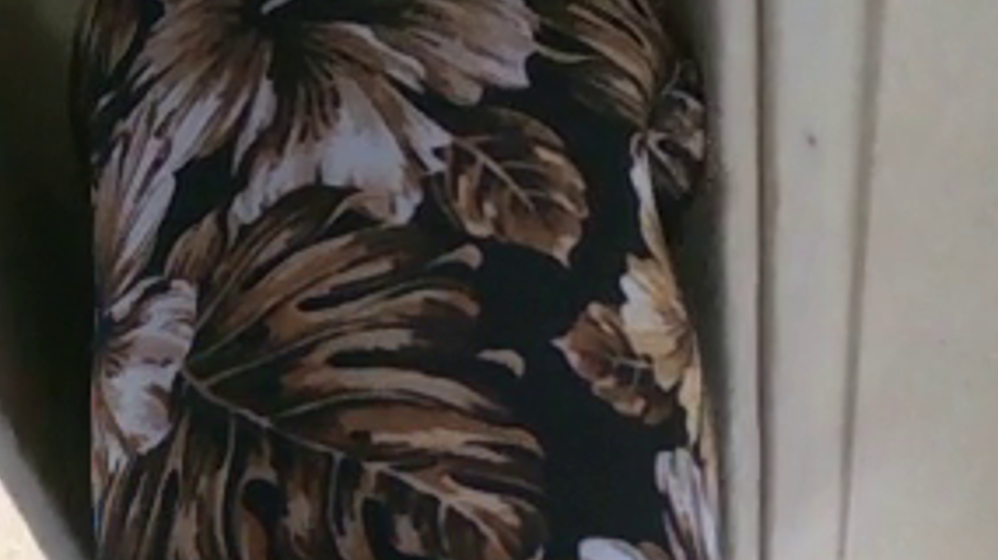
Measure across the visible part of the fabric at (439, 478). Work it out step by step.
Actual span: about 4.0 cm
Edge pixels: (95, 494), (711, 466)
Span in the image = sqrt((711 - 95)^2 + (494 - 466)^2) = 617 px
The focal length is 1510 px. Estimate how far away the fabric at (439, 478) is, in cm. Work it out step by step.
Depth = focal length * actual span / span in the image = 1510 * 4.0 / 617 = 9.8 cm
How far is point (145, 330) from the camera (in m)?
0.09
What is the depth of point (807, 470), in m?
0.14
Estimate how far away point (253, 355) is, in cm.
8.9
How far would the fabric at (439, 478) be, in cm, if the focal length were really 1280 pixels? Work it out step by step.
Depth = focal length * actual span / span in the image = 1280 * 4.0 / 617 = 8.3 cm
